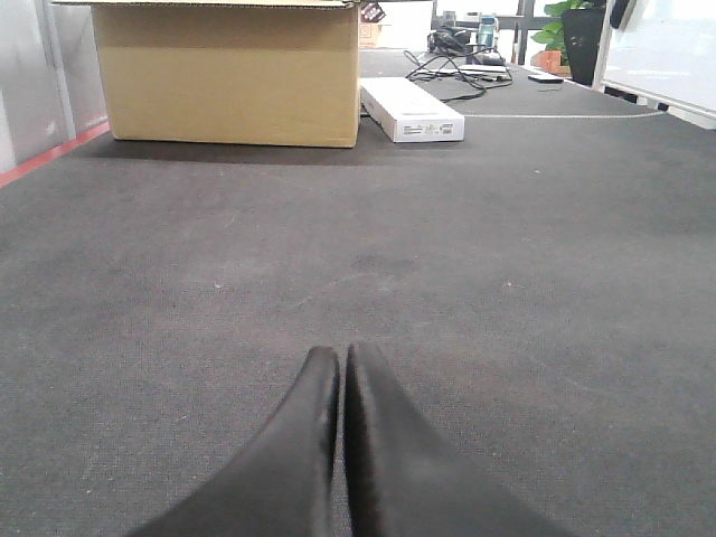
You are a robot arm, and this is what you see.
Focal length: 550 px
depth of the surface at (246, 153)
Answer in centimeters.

96.3cm.

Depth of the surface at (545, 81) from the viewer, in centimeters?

180.4cm.

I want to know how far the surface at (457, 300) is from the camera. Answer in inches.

19.7in.

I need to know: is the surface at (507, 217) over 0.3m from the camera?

Yes.

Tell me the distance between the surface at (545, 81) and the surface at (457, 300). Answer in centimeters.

153.3cm.

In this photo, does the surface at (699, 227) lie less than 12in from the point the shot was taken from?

No.

